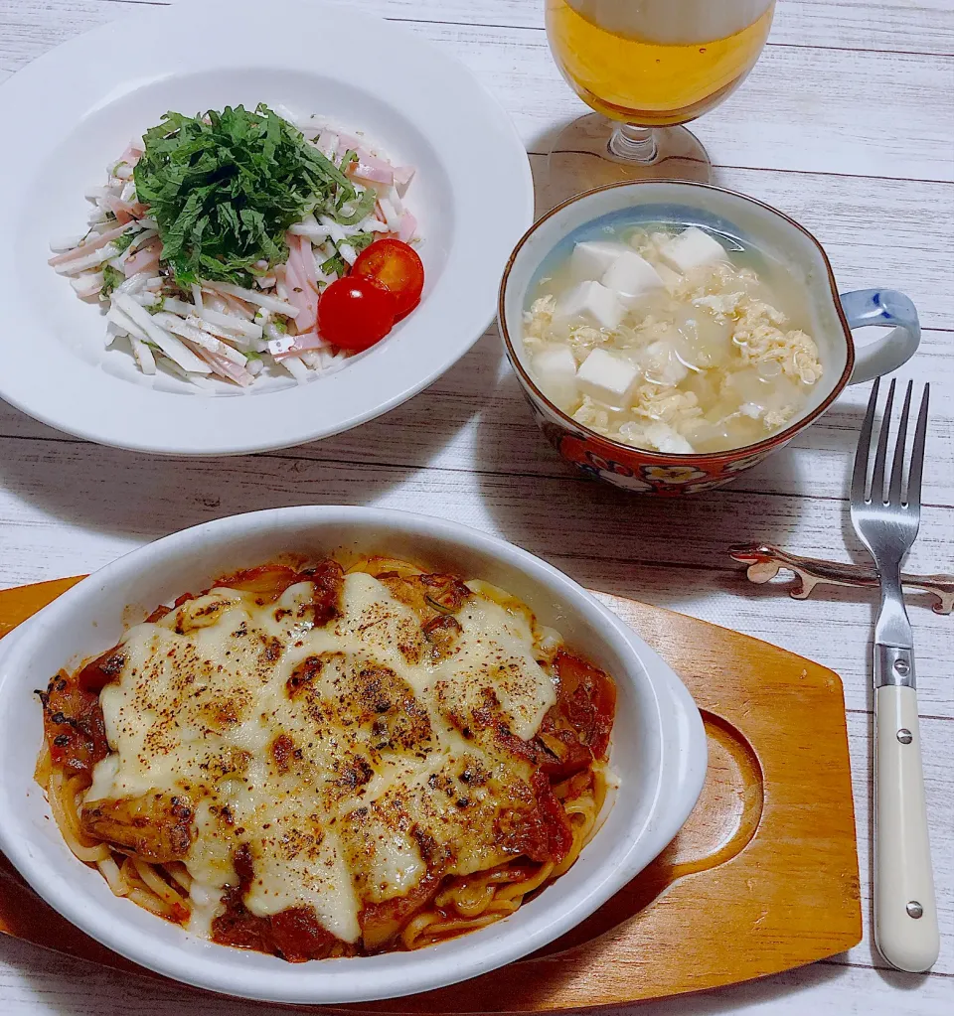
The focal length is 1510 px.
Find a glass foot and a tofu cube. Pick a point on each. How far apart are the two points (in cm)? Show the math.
Glass foot: pixel (617, 158), depth ~ 61.5 cm
Tofu cube: pixel (591, 305), depth ~ 51.8 cm
Offset in the image plane ~ 7.5 cm
Depth offset = 61.5 - 51.8 = 9.7 cm
Straight-line distance = sqrt(offset in the image plane**2 + depth offset**2) = sqrt(7.5**2 + 9.7**2) = 12.3 cm
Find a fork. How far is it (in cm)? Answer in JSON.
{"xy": [896, 694], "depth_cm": 48.8}
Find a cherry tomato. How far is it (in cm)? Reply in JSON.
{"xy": [355, 313], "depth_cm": 54.6}
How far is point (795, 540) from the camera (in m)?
0.54
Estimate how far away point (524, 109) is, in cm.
63.3
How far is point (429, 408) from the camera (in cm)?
56.0
